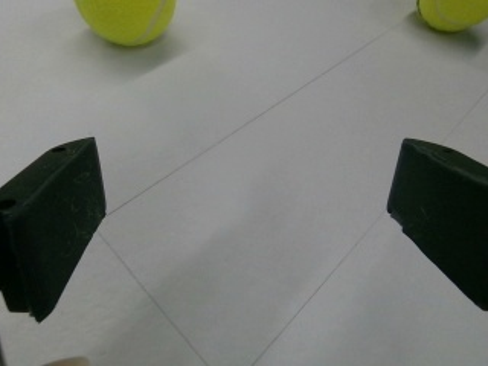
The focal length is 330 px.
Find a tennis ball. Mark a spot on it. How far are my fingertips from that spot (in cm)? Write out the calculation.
Where the fingertips would meet: pixel (240, 168), depth ≈ 10.8 cm
Tennis ball: pixel (127, 22), depth ≈ 20.3 cm
Ahead = object depth − fingertip depth = 20.3 − 10.8 = 9.5 cm
Right of the fingertips ≈ -6.5 cm
Down from the fingertips ≈ -9.5 cm
Total distance = √(ahead² + right² + down²) = √(9.5² + (-6.5)² + (-9.5)²) = 14.9 cm
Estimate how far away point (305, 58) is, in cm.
24.9
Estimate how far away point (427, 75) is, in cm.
25.5
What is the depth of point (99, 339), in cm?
12.9
